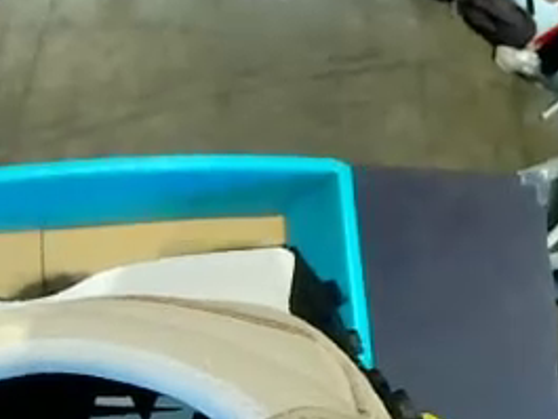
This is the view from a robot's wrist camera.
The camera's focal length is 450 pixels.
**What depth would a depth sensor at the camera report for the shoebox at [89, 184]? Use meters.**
0.24 meters

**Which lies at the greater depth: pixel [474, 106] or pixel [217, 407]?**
Pixel [474, 106]

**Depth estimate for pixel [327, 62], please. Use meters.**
1.33 meters

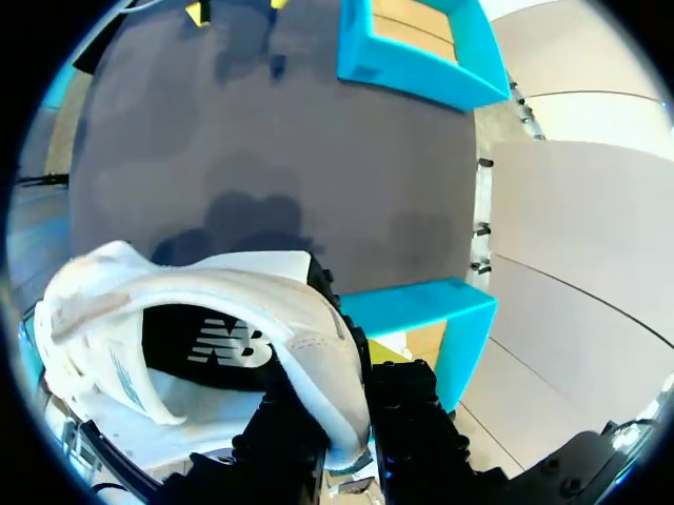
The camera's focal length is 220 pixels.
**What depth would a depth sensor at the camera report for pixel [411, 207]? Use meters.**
0.41 meters

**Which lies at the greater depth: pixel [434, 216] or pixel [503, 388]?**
Pixel [503, 388]

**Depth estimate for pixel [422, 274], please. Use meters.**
0.46 meters

